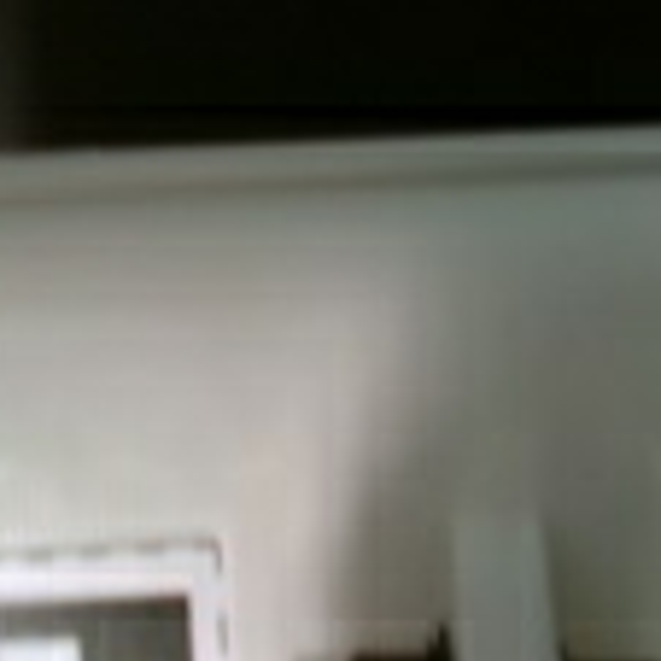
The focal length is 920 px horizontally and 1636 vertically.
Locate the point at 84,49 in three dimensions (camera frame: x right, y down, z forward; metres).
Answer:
(-0.026, -0.017, 0.101)

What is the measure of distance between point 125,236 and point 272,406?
0.01 m

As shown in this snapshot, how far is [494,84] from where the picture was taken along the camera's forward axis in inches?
3.87

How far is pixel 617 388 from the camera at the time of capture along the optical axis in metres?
0.07

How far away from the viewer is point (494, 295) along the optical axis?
73 millimetres

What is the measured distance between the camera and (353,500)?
77 mm

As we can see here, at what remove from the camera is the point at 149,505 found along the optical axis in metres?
0.08

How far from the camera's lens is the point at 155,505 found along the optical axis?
7.8cm

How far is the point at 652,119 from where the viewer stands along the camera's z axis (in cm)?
9.8

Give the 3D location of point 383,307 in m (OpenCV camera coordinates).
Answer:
(0.004, -0.001, 0.074)

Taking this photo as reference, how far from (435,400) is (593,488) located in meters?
0.01

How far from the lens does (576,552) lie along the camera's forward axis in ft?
0.25

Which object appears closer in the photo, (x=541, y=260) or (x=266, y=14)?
(x=541, y=260)

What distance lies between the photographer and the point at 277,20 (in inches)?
3.88

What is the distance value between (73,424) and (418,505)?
0.092 feet

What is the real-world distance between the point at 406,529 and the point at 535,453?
1.1 centimetres

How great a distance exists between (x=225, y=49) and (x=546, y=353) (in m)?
0.04

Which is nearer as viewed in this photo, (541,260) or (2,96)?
(541,260)

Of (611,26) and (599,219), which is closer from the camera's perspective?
(599,219)

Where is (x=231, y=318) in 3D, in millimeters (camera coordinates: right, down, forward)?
(-8, -1, 75)
